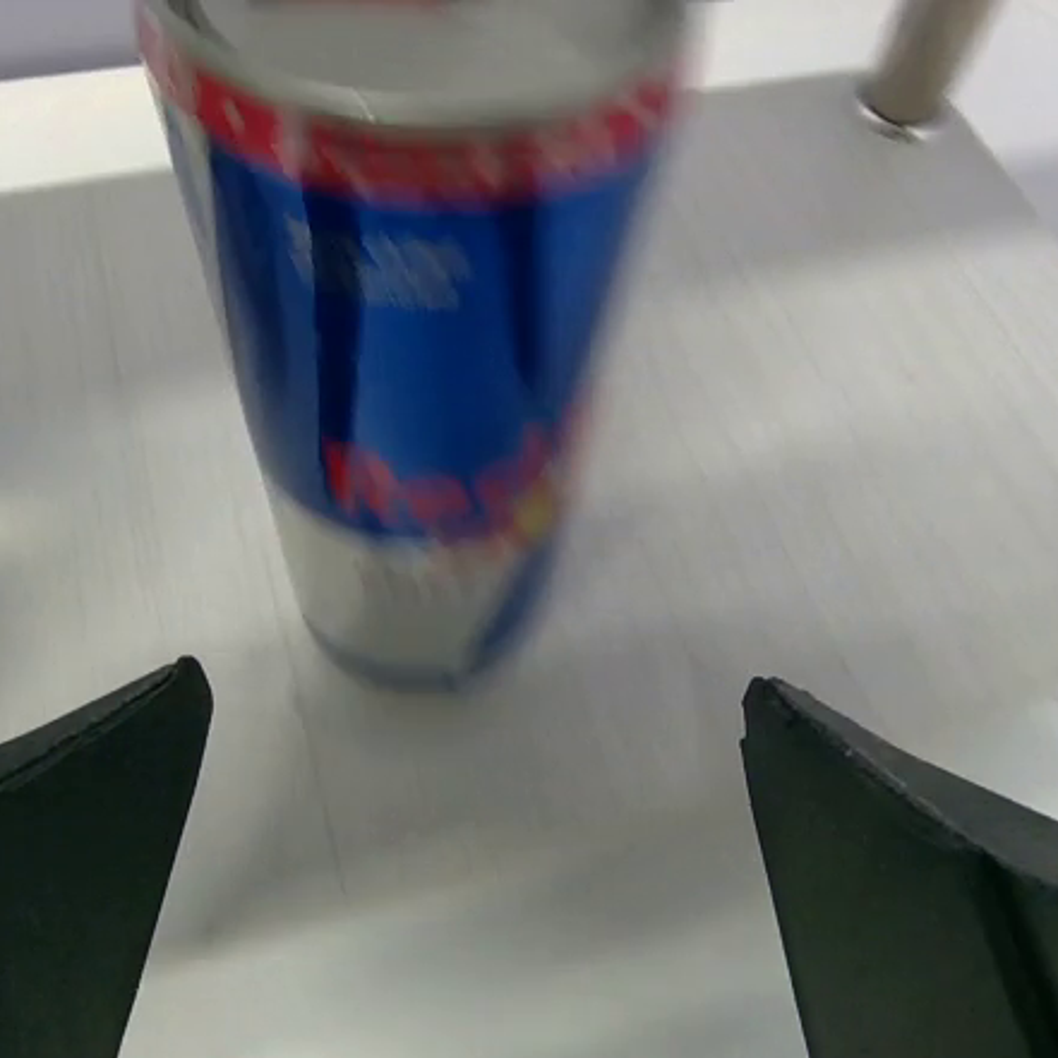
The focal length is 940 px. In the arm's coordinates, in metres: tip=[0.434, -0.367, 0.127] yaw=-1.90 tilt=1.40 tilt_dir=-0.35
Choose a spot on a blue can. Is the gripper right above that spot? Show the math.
Blue can: pixel (413, 178)
Where the gripper would land: (458, 770)
Gap right in the image ≈ -0.011 m
Gap up in the image ≈ 0.009 m
Image right, in the arm's axes = (cos(yaw), sin(yaw)) = (cos(-1.90), sin(-1.90)) = (-0.323, -0.946)
Image up, in the arm's axes = (-sin(yaw), cos(yaw)) = (0.946, -0.323)
Move = gap right × image right + gap up × image up = -0.011 × (-0.323, -0.946) + 0.009 × (0.946, -0.323) = (0.012, 0.007) m
Target = tip + move = (0.434, -0.367) + (0.012, 0.007) = (0.446, -0.360) m
Distance to move = √(0.012² + 0.007²) = 0.014 m
Lined up (within 0.02 m)? 0.014 < 0.02, so yes
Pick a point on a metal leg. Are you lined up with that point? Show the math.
Metal leg: pixel (936, 34)
Where the gripper would land: (458, 770)
Gap right in the image ≈ 0.122 m
Gap up in the image ≈ 0.201 m
Image right, in the arm's axes = (cos(yaw), sin(yaw)) = (cos(-1.90), sin(-1.90)) = (-0.323, -0.946)
Image up, in the arm's axes = (-sin(yaw), cos(yaw)) = (0.946, -0.323)
Move = gap right × image right + gap up × image up = 0.122 × (-0.323, -0.946) + 0.201 × (0.946, -0.323) = (0.151, -0.180) m
Target = tip + move = (0.434, -0.367) + (0.151, -0.180) = (0.585, -0.547) m
Distance to move = √(0.151² + (-0.180)²) = 0.235 m
Lined up (within 0.02 m)? 0.235 ≥ 0.02, so no
